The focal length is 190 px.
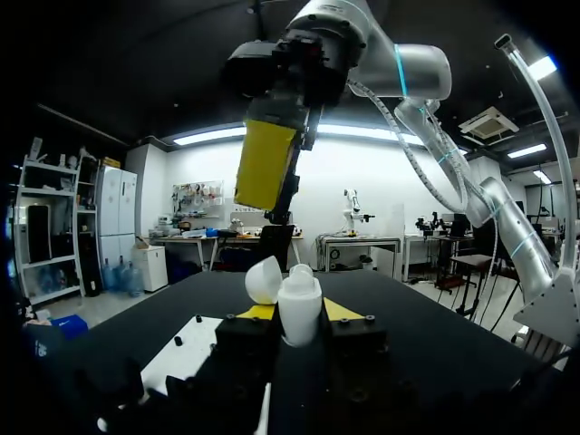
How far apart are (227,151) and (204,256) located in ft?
6.291

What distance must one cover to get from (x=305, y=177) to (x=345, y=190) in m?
0.731

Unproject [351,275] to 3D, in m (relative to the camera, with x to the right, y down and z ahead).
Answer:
(0.163, 0.163, 0.625)

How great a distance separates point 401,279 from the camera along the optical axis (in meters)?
2.684

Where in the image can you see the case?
[299,294]

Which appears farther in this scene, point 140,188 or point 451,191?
point 451,191

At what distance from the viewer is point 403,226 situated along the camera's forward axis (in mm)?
2609

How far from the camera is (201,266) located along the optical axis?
100.19 inches

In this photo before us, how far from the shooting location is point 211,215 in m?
3.054

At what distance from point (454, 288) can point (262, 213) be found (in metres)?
3.240

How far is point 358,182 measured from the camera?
3.136m

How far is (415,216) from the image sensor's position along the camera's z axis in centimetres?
311.4

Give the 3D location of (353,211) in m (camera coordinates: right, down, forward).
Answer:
(0.701, -0.230, 2.586)

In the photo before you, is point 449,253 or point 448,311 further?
point 449,253

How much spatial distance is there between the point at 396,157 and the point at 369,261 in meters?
2.040

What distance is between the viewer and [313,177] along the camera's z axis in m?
3.136

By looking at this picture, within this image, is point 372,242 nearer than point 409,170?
Yes

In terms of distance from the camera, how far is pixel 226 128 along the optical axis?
2.627 m
